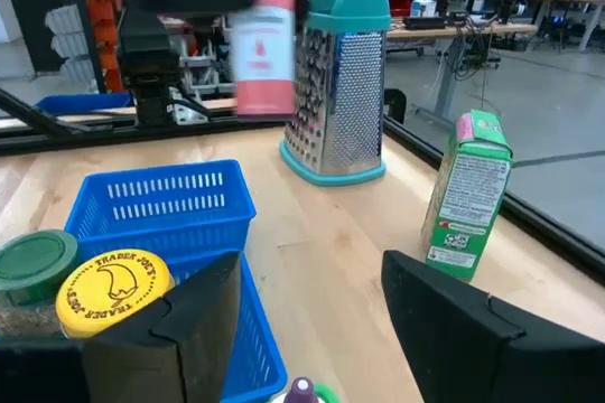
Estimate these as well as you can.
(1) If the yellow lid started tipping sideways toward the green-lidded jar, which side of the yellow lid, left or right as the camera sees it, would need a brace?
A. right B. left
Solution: B
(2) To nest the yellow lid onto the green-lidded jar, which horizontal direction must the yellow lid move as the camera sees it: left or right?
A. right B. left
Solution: B
